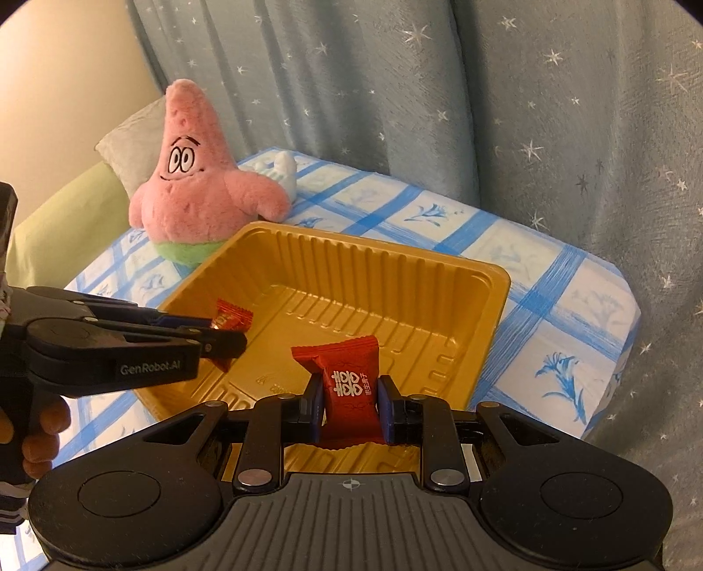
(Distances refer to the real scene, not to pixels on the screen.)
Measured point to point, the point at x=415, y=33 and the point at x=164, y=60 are 134.8 cm apart.
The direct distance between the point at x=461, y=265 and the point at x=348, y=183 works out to 33.4 cm.
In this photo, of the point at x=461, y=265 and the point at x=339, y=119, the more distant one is the point at x=339, y=119.
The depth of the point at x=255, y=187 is 34.4 cm.
